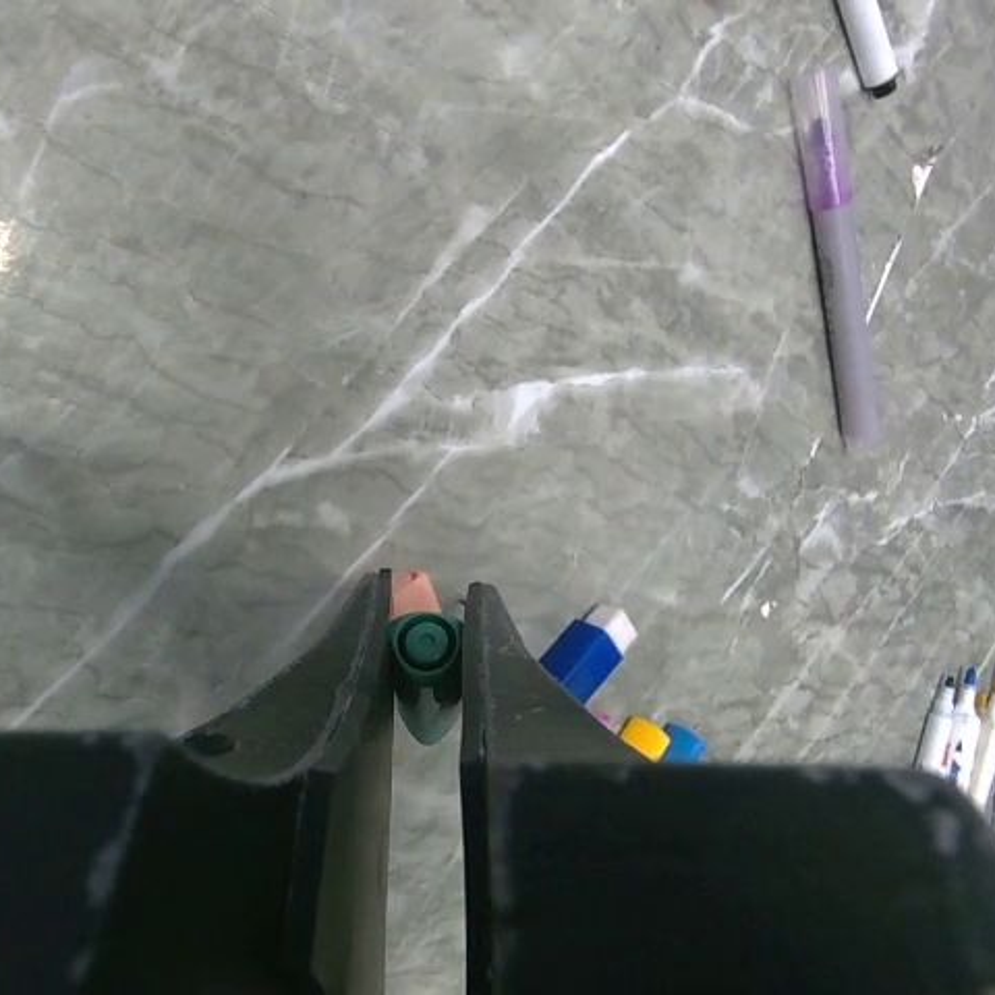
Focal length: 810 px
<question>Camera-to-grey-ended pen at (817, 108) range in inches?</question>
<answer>Approximately 9.4 inches.</answer>
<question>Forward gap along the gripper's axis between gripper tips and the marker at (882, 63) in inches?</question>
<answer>Approximately 7.1 inches.</answer>
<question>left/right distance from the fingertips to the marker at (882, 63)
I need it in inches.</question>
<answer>5.1 inches to the right.</answer>
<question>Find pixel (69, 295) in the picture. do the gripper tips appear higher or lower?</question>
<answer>Lower.</answer>
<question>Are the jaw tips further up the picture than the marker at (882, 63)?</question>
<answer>No.</answer>
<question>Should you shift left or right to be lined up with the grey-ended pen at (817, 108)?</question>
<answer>Right.</answer>
